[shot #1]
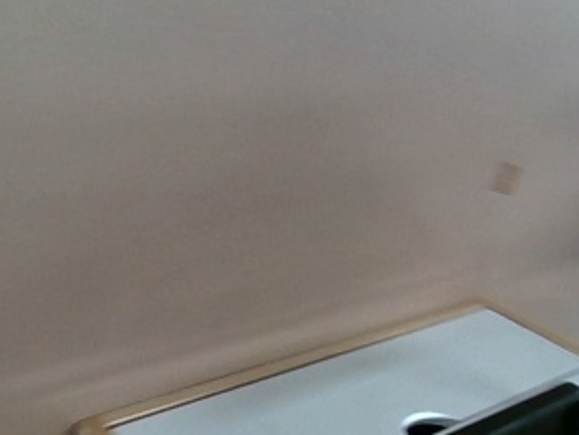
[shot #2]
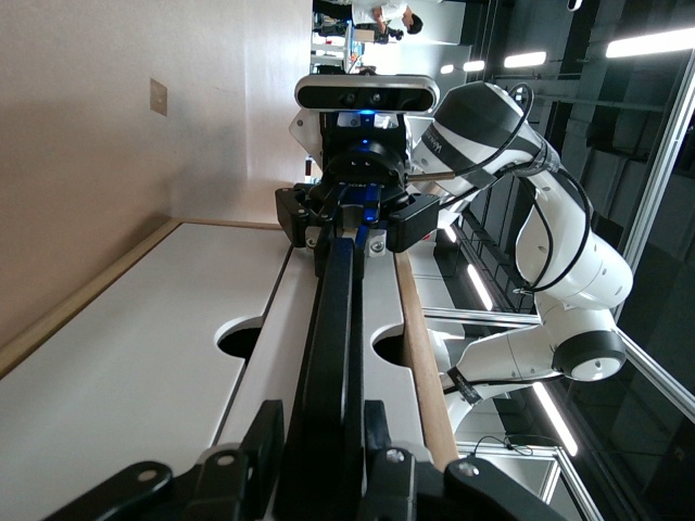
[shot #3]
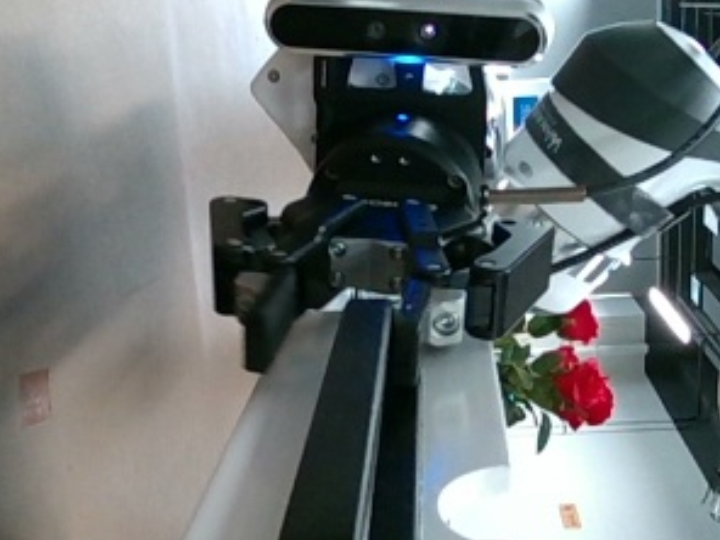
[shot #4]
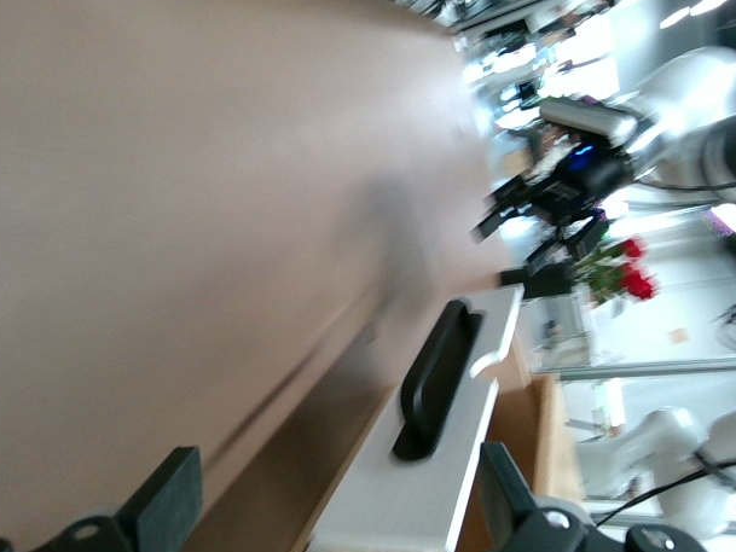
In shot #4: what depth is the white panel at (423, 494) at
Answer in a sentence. It's 10.1 inches away.
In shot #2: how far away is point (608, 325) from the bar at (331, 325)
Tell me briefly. Roughly 21.3 inches in a straight line.
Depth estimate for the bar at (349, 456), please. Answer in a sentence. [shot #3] The bar at (349, 456) sits about 7.1 inches away.
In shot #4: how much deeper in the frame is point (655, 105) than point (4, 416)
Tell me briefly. About 12.2 inches.
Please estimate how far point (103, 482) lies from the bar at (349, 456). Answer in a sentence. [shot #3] It's about 14.1 inches.
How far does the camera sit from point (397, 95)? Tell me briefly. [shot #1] 19.9 inches, roughly.
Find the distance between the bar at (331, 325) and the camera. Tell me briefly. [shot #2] Estimated at 7.0 inches.
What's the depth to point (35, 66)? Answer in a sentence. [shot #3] I'd say 17.3 inches.
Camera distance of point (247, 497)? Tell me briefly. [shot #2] Roughly 4.4 inches.
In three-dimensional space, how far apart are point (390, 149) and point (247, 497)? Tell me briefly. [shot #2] Around 10.6 inches, point to point.
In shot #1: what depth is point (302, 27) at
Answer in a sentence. Its depth is about 17.5 inches.
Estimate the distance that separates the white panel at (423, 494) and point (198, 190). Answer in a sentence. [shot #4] They're about 11.0 inches apart.
